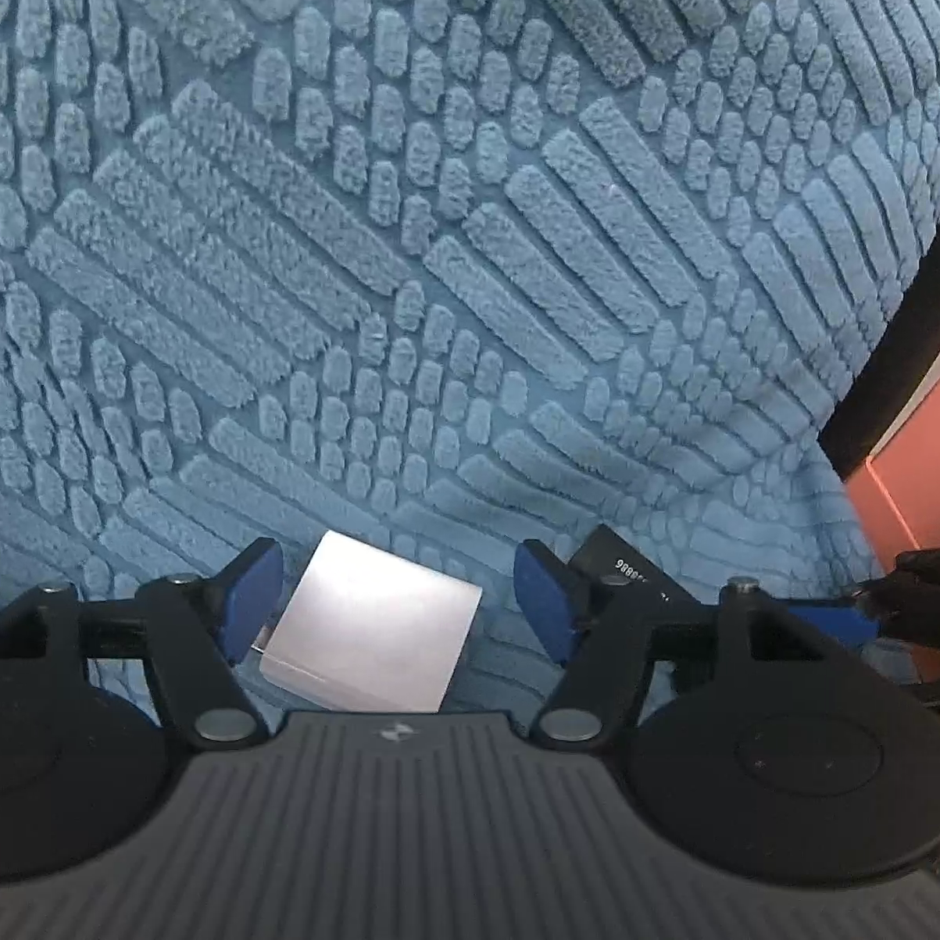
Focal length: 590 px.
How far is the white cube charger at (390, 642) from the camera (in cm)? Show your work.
Real size ≈ 5.3 cm
Endpoints: (288, 603), (455, 667)
Size in pixels = √((455 - 288)² + (667 - 603)²) = 179 px
Distance = focal length · real size / size in pixels = 590 · 5.3 / 179 = 17.5 cm
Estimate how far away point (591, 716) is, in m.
0.062
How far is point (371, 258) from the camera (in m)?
0.135
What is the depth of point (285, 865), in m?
0.041
